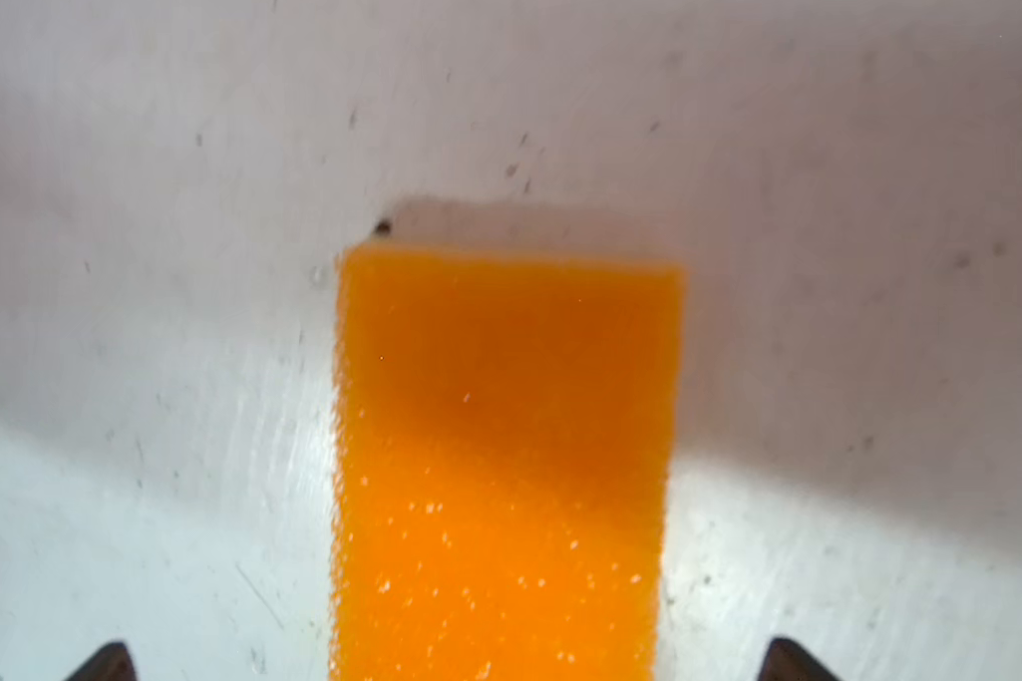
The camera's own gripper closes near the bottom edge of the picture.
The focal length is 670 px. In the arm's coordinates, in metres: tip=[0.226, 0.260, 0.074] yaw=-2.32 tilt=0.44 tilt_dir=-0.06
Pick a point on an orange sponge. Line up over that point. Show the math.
Orange sponge: pixel (505, 366)
Going straight down, the gripper lands at: (495, 522)
Gap right in the picture ≈ 0.002 m
Gap up in the picture ≈ 0.030 m
Picture right, in the arm's axes = (cos(yaw), sin(yaw)) = (cos(-2.32), sin(-2.32)) = (-0.681, -0.732)
Picture up, in the arm's axes = (-sin(yaw), cos(yaw)) = (0.732, -0.681)
Move = gap right * picture right + gap up * picture up = 0.002 * (-0.681, -0.732) + 0.030 * (0.732, -0.681) = (0.021, -0.022) m
Goal = tip + move = (0.226, 0.260) + (0.021, -0.022) = (0.247, 0.238) m
Length of the move = sqrt(0.021^2 + (-0.022)^2) = 0.030 m
Lined up before moving (within 0.02 m)? 0.030 >= 0.02, so no
